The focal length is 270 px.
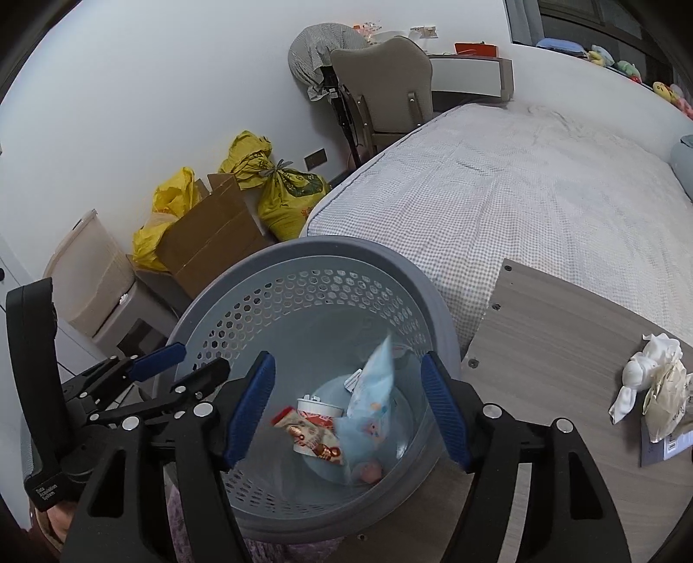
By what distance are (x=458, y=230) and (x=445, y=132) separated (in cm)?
52.9

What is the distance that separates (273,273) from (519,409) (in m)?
0.26

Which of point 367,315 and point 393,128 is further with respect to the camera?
point 393,128

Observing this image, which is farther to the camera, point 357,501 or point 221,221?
point 221,221

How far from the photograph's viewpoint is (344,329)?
1.109ft

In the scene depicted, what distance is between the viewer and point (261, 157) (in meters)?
1.04

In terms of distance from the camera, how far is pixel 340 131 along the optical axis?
146.0 cm

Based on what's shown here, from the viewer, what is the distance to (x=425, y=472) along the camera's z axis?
11.5 centimetres

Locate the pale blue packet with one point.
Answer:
(375,390)

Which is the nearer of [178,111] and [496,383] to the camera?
[496,383]

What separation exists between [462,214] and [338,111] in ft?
3.69

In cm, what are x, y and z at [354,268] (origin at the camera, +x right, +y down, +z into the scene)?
(0.6, -2.7, 25.6)

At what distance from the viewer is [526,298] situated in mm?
194

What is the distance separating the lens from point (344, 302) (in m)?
0.30

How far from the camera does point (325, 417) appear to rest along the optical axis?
33.7 cm

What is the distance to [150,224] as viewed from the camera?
0.68m

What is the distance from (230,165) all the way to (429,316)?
117.1 centimetres

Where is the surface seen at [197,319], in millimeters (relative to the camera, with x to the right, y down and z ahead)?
(-159, 25, 249)
